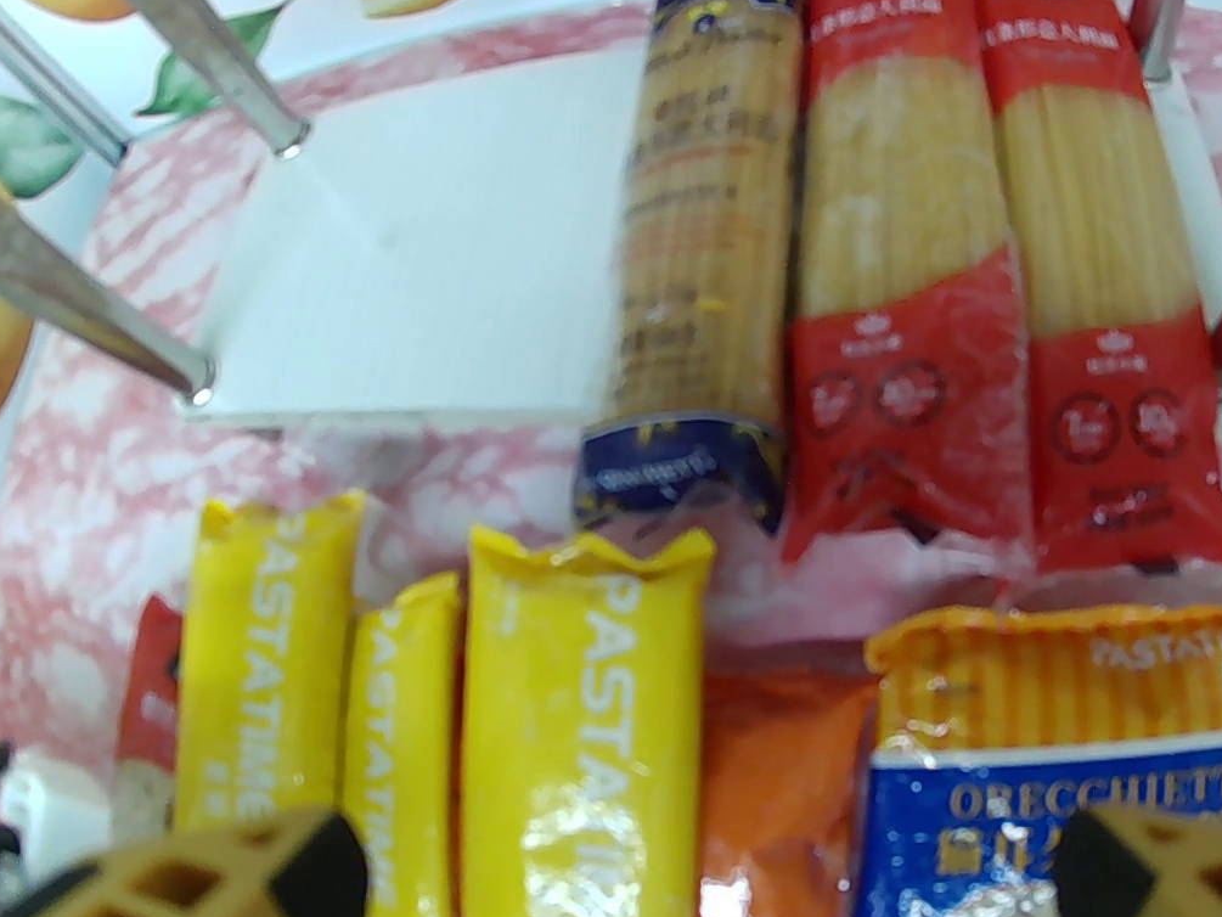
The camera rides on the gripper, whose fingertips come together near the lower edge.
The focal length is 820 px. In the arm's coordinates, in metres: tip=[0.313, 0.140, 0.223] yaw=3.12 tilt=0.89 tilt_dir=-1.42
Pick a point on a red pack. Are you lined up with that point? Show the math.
Red pack: pixel (1128, 489)
Spot straight below the gripper: (830, 827)
Gap right in the picture ≈ 0.095 m
Gap up in the picture ≈ 0.087 m
Picture right, in the arm's axes = (cos(yaw), sin(yaw)) = (cos(3.12), sin(3.12)) = (-1.000, 0.022)
Picture up, in the arm's axes = (-sin(yaw), cos(yaw)) = (-0.022, -1.000)
Move = gap right × picture right + gap up × picture up = 0.095 × (-1.000, 0.022) + 0.087 × (-0.022, -1.000) = (-0.097, -0.085) m
New position = tip + move = (0.313, 0.140) + (-0.097, -0.085) = (0.216, 0.055) m
Distance to move = √((-0.097)² + (-0.085)²) = 0.129 m
Lined up (within 0.02 m)? 0.129 ≥ 0.02, so no
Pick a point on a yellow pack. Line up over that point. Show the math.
Yellow pack: pixel (269, 614)
Spot straight below the gripper: (830, 827)
Gap right in the picture ≈ -0.219 m
Gap up in the picture ≈ 0.072 m
Picture right, in the arm's axes = (cos(yaw), sin(yaw)) = (cos(3.12), sin(3.12)) = (-1.000, 0.022)
Picture up, in the arm's axes = (-sin(yaw), cos(yaw)) = (-0.022, -1.000)
Move = gap right × picture right + gap up × picture up = -0.219 × (-1.000, 0.022) + 0.072 × (-0.022, -1.000) = (0.217, -0.077) m
New position = tip + move = (0.313, 0.140) + (0.217, -0.077) = (0.530, 0.063) m
Distance to move = √(0.217² + (-0.077)²) = 0.230 m
Already lined up (within 0.02 m)? 0.230 ≥ 0.02, so no
